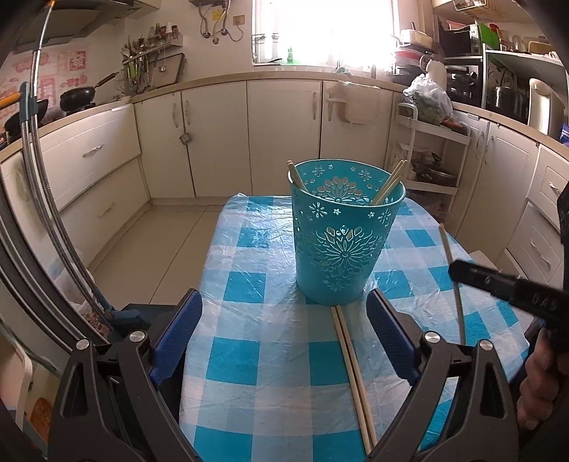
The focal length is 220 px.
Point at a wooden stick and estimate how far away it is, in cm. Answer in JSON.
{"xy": [352, 387], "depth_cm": 17.6}
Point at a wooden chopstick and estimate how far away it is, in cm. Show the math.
Position in the image: (297, 180)
Opposite edges: (287, 161), (302, 189)
Span in the image = sqrt((302 - 287)^2 + (189 - 161)^2) = 32 px
True span: about 2.9 cm
Depth = focal length * true span / span in the image = 220 * 2.9 / 32 = 19.9 cm
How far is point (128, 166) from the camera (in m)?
1.030
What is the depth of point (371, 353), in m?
0.211
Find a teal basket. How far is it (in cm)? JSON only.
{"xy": [340, 233], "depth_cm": 19.4}
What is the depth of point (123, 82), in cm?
107.7
